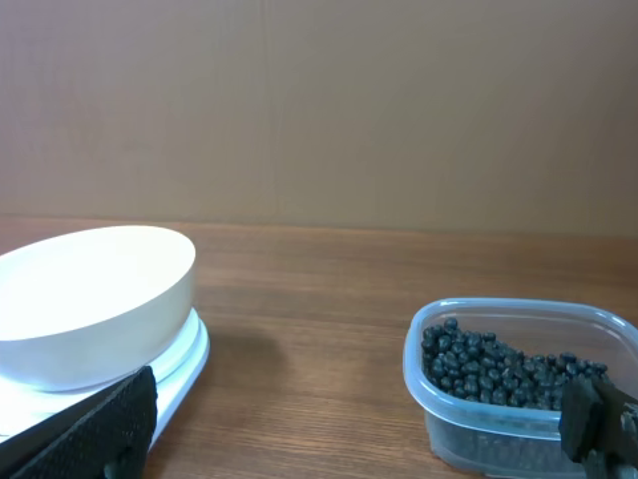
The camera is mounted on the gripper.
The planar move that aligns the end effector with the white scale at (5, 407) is two hundred sixty millimetres left and one hundred sixty-seven millimetres down.
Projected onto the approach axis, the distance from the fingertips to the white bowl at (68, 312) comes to two hundred thirty-six millimetres.
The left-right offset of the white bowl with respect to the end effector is two hundred fifty-nine millimetres left.
